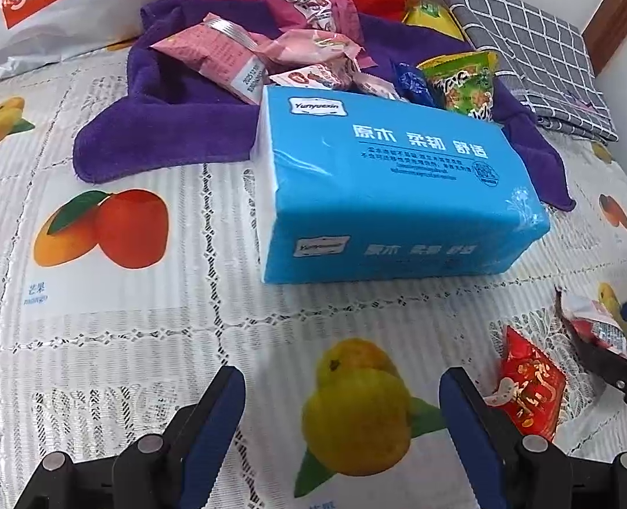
[request] What's the depth of the surface at (199, 282) in this frame, in centimetres? Digits only.
[reply] 16.7
[request] Give the depth of the surface at (194, 119) relative to the camera. (in centimetres) Digits only.
[reply] 18.1
[request] If you measured from the camera, would the surface at (576, 283) or the surface at (616, 372) be closer?
[reply] surface at (616, 372)
[request] What depth would a depth sensor at the camera report for the surface at (540, 311), in centimetres? Digits only.
[reply] 20.3
[request] At what distance from the camera does the surface at (323, 455) appear, in centimetres? Digits only.
[reply] 13.4
[request] How far is the surface at (410, 153) from where the picture was taken, in centimetres? Digits only.
[reply] 15.7
